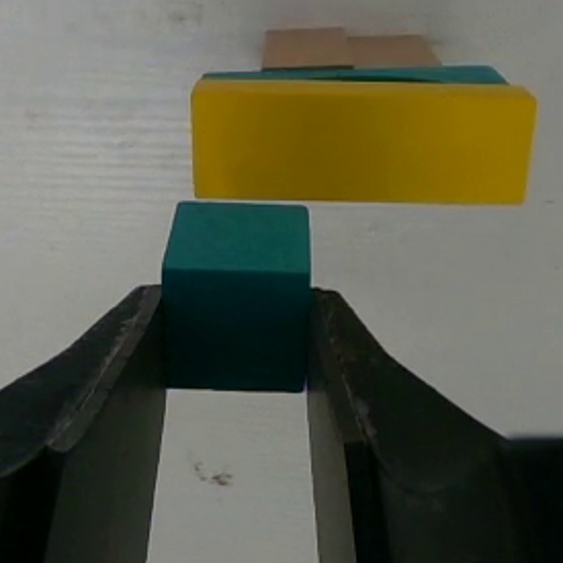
**Question:** Suppose a caption reads 'the yellow block at (363, 142) appears on the right side of the teal cube at (236, 293)'. Is the caption correct?
**Answer:** yes

**Question:** Along the camera's left-right direction, which way would the teal cube at (236, 293) have to move to get farther from the yellow block at (363, 142): left or right?
**Answer:** left

